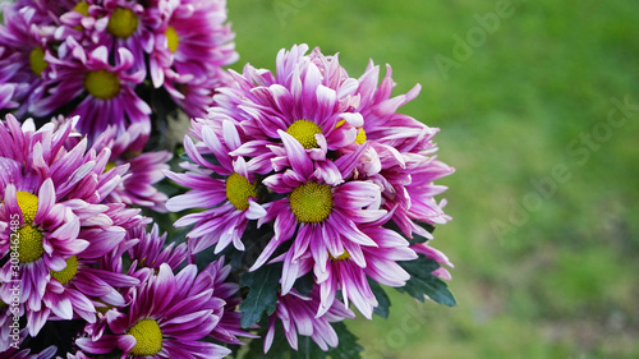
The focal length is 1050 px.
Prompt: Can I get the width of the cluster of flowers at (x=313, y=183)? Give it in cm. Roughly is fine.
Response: 12 centimetres

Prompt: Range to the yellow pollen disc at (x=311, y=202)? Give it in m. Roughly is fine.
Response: 0.44 metres

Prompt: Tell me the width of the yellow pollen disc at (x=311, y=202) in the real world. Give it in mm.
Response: 18 millimetres

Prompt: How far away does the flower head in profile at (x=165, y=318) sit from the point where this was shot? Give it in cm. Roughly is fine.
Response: 45 centimetres

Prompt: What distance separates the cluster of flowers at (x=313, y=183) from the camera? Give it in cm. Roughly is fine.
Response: 44 centimetres

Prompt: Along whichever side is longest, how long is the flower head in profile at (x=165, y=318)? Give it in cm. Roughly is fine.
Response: 6 centimetres

